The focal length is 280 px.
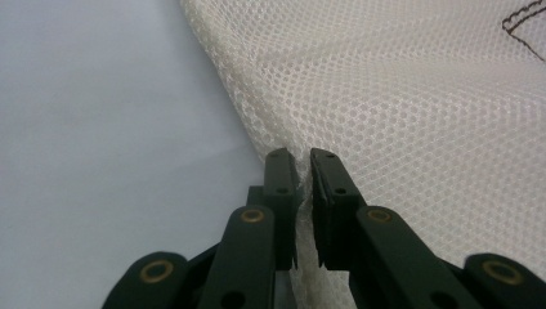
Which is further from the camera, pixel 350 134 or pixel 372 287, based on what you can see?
pixel 350 134

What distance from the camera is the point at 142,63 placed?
139 millimetres

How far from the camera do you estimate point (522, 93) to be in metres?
0.152

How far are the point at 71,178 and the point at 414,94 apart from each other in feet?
0.520

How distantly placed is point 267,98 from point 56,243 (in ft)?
0.339

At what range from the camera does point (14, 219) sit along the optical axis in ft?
0.366

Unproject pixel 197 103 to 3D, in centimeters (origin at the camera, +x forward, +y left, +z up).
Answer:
(13.8, 3.7, 2.5)

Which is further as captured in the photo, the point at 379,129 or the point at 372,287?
the point at 379,129

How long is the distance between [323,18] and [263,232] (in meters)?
0.142

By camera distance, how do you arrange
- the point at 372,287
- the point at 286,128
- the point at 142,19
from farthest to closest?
1. the point at 142,19
2. the point at 286,128
3. the point at 372,287

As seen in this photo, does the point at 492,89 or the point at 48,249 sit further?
the point at 492,89

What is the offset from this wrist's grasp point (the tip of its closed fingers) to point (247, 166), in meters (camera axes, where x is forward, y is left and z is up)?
(0.017, 0.021, 0.002)

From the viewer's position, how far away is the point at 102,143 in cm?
12.5

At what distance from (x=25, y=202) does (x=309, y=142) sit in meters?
0.119

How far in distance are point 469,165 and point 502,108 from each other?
41 mm

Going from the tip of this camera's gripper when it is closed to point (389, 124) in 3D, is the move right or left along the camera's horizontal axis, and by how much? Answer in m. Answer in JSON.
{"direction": "right", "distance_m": 0.041}

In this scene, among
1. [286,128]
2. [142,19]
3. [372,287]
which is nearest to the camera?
[372,287]

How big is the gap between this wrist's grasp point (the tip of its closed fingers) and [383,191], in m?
0.037

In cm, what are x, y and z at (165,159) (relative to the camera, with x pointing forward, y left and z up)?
(12.7, 4.9, -0.2)

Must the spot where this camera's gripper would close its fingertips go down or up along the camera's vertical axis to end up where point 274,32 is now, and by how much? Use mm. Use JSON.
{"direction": "up", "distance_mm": 70}

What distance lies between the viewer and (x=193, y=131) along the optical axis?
0.439 feet

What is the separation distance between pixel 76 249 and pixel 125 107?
0.064 meters

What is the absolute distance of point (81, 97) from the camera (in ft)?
0.425

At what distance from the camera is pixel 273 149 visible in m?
0.101

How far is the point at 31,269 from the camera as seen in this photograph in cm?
10.9

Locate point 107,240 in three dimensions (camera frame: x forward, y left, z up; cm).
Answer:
(11.5, 6.9, -3.5)

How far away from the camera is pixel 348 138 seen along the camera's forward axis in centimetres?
11.5
